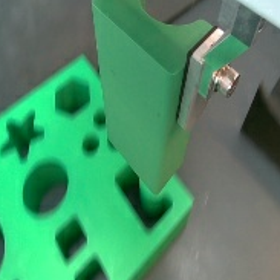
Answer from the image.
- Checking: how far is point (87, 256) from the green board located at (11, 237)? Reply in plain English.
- The distance is about 0.085 m.
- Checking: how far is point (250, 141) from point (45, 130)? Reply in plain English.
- I get 0.287 m.
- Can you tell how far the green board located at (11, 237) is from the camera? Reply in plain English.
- 0.252 m, roughly.
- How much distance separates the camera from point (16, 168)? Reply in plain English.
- I'd say 0.285 m.
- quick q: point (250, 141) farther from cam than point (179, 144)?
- yes
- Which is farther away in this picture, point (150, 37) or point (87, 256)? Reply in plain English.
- Point (87, 256) is more distant.
